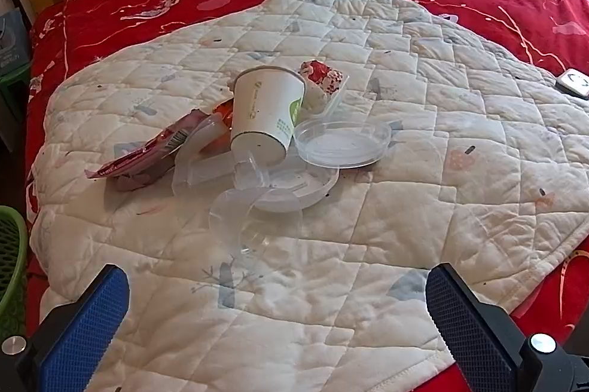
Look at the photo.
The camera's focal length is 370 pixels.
> Find the depth of the red snack wrapper at (150, 153). Reply in plain English.
Roughly 32.4 centimetres from the viewpoint.
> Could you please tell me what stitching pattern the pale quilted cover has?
A diamond-like quilted grid
> Determine whether the tipped white paper cup at (269, 114) is wider than 2.5 centimetres.
Yes.
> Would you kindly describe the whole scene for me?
A small pile of used-looking packaging, including a paper cup, clear plastic pieces and red wrappers, sits on a pale quilted cover. Red fabric with light curving lines shows around the cover, and part of a green basket is visible at the left edge. Two blue-padded gripper fingers reach in from the bottom of the view.
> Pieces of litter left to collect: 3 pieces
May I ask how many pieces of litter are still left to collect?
3 pieces
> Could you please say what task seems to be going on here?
The gripper seems to be about to pick up discarded items from the bed-like surface.
